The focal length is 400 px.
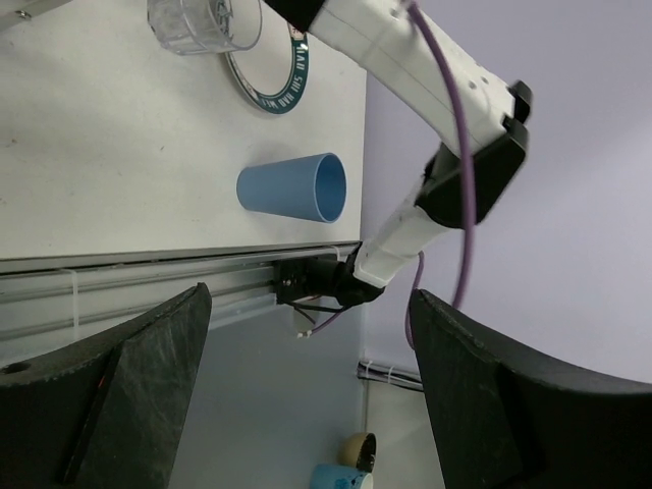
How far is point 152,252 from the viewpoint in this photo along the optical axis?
1.388 ft

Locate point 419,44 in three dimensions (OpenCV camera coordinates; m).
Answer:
(0.074, -0.158, 0.307)

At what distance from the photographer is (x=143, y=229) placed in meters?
0.411

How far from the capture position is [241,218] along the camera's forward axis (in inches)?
21.58

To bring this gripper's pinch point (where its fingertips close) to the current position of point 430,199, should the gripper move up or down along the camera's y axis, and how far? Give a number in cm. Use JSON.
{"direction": "up", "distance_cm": 6.5}

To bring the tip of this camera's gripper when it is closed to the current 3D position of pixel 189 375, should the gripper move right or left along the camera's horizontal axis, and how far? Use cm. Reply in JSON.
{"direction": "left", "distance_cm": 3.8}

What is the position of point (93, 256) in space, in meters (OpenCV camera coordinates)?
(-0.214, 0.008, 0.366)

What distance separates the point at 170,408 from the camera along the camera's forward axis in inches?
4.44

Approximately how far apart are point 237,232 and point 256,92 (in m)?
0.192

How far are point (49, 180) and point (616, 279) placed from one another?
0.878m

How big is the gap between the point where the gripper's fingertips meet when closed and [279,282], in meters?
0.475

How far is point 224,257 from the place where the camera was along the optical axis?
0.520m

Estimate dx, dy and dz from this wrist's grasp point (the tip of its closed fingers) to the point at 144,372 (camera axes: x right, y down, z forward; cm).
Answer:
(-3.8, 1.3, -5.3)

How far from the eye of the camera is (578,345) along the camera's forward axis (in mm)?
767

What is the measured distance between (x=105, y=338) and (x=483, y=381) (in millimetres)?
85

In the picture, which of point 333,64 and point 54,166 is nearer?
point 54,166

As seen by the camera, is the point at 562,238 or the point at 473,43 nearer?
the point at 562,238

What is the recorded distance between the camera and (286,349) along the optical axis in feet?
2.177

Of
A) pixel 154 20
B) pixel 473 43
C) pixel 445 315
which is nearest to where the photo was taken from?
pixel 445 315

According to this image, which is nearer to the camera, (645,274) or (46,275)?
(46,275)

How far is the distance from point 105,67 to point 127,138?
0.211 feet

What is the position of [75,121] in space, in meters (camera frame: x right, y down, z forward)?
(-0.217, -0.110, 0.345)

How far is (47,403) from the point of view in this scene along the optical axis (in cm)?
6.3

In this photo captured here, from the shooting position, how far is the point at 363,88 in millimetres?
873

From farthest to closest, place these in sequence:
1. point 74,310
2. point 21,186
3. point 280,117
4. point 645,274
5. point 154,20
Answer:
point 645,274 → point 280,117 → point 154,20 → point 74,310 → point 21,186

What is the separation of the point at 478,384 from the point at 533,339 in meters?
0.833

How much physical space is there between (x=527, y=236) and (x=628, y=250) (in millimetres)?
169
